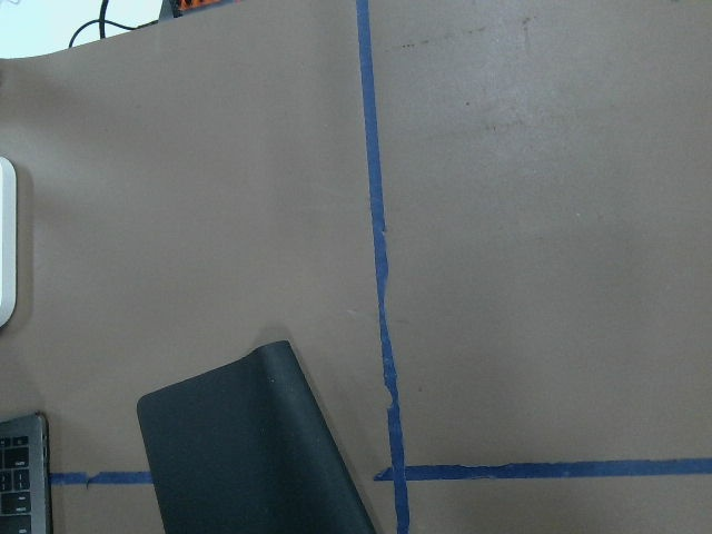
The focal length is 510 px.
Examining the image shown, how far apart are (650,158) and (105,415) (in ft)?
1.543

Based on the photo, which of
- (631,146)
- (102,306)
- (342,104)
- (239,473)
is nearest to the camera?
(631,146)

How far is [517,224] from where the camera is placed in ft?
1.215

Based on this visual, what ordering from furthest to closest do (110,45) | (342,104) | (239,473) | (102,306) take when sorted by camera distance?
(110,45) → (102,306) → (342,104) → (239,473)

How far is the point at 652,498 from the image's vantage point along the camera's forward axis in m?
0.326

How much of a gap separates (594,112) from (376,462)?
0.296m

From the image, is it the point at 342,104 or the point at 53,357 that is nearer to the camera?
the point at 342,104

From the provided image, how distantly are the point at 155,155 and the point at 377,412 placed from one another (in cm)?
29.6

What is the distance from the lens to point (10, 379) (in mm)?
469

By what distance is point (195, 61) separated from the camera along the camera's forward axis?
462 mm

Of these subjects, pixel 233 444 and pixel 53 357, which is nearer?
pixel 233 444

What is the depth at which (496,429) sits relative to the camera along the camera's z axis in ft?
1.168

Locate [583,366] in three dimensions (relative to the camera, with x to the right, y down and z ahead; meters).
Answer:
(0.153, 0.068, 0.347)

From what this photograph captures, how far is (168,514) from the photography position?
0.408 m

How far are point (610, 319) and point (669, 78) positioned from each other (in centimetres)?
17.4

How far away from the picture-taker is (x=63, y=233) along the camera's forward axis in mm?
475

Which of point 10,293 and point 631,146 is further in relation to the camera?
point 10,293

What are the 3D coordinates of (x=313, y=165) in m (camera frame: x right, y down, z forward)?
(-0.036, -0.082, 0.419)

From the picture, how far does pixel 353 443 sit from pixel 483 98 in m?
0.276

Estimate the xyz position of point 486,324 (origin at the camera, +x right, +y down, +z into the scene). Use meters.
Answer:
(0.092, 0.042, 0.367)

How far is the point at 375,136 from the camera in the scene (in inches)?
16.04

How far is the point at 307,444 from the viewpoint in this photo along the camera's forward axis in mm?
365

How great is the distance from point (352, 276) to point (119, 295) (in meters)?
0.212
